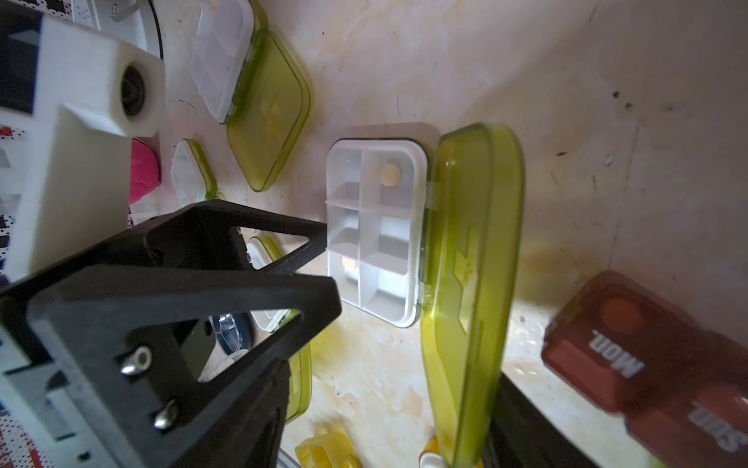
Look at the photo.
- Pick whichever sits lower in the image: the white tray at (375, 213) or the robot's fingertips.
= the robot's fingertips
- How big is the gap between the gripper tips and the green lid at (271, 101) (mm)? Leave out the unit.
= 195
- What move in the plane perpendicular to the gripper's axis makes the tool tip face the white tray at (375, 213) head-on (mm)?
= 1 left, then 32 up
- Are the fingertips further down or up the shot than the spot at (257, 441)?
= up
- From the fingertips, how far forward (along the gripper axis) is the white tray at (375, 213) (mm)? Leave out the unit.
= 69
